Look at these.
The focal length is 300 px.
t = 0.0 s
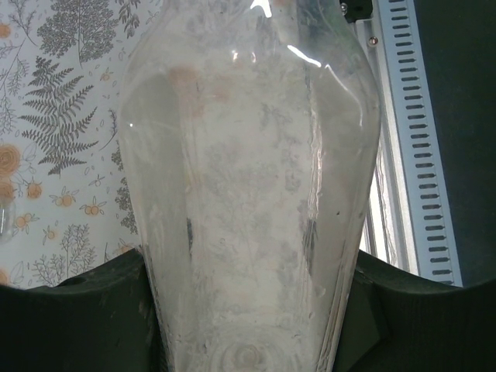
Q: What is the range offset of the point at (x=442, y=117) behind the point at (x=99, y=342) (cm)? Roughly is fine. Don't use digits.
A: Twenty-seven centimetres.
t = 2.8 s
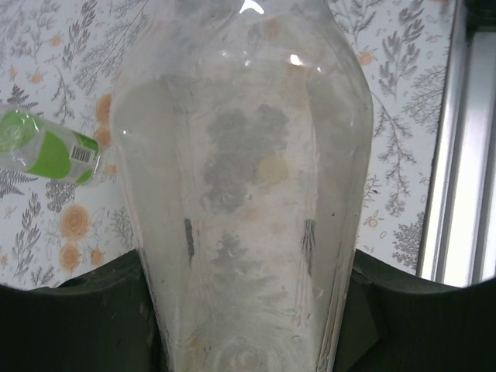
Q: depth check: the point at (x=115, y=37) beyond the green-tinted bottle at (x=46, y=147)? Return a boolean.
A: True
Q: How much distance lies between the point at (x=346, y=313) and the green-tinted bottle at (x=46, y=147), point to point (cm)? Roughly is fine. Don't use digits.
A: Thirty centimetres.
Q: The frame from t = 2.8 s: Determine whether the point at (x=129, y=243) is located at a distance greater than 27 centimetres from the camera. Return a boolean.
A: True
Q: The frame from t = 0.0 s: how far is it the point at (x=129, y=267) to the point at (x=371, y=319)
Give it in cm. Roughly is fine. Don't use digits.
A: Six centimetres.
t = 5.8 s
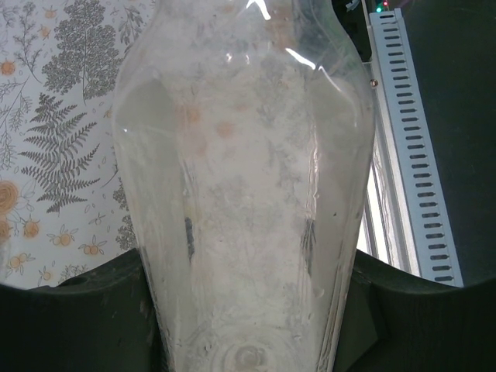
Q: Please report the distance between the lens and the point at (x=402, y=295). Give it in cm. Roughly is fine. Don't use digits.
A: Five centimetres.
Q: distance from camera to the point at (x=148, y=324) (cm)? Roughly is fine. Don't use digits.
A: Nine centimetres.
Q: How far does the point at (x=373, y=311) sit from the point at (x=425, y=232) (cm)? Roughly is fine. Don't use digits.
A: Thirty-one centimetres.
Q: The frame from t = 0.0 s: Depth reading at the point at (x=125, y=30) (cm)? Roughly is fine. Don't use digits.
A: Thirty-eight centimetres.
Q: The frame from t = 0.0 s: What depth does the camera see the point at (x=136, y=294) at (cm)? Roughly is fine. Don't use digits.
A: Eight centimetres.
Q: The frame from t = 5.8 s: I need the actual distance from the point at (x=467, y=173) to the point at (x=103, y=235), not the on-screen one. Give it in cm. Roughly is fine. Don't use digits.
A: Forty-one centimetres.
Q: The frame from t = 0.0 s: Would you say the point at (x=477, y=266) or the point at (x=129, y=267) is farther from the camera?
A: The point at (x=477, y=266).
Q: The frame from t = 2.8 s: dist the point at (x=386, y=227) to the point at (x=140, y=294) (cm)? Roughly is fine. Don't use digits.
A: Twenty-seven centimetres.
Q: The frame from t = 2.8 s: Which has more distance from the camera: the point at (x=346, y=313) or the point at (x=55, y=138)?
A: The point at (x=55, y=138).
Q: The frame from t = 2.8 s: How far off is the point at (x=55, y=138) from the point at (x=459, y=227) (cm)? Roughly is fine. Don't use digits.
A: Thirty-nine centimetres.
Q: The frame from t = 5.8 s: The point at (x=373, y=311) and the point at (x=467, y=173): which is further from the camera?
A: The point at (x=467, y=173).
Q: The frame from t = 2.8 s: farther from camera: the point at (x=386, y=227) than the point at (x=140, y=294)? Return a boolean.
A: True
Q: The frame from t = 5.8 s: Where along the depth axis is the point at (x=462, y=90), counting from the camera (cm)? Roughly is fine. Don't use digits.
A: Thirty-five centimetres.
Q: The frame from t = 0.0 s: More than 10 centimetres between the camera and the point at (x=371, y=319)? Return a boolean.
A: False
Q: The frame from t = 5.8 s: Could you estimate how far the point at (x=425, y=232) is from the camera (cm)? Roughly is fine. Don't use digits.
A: Thirty-two centimetres.
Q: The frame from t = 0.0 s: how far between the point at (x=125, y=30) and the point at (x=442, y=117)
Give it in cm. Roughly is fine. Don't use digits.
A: Thirty-nine centimetres.
